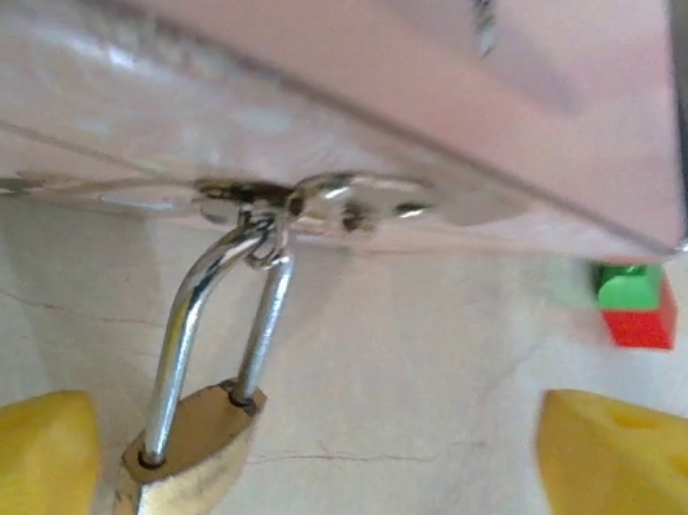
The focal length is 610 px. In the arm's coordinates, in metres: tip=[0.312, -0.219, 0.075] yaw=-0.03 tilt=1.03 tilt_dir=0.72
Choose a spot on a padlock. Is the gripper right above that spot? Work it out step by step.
Padlock: pixel (187, 471)
Spot straight below the gripper: (189, 403)
Offset right in the image ≈ -0.004 m
Offset up in the image ≈ -0.010 m
Image right, in the arm's axes = (cos(yaw), sin(yaw)) = (cos(-0.03), sin(-0.03)) = (1.000, -0.030)
Image up, in the arm's axes = (-sin(yaw), cos(yaw)) = (0.030, 1.000)
Move = offset right * image right + offset up * image up = -0.004 * (1.000, -0.030) + (-0.010) * (0.030, 1.000) = (-0.004, -0.010) m
New position = tip + move = (0.312, -0.219) + (-0.004, -0.010) = (0.308, -0.229) m
Length of the move = sqrt((-0.004)^2 + (-0.010)^2) = 0.011 m
Lined up (within 0.02 m)? 0.011 < 0.02, so yes
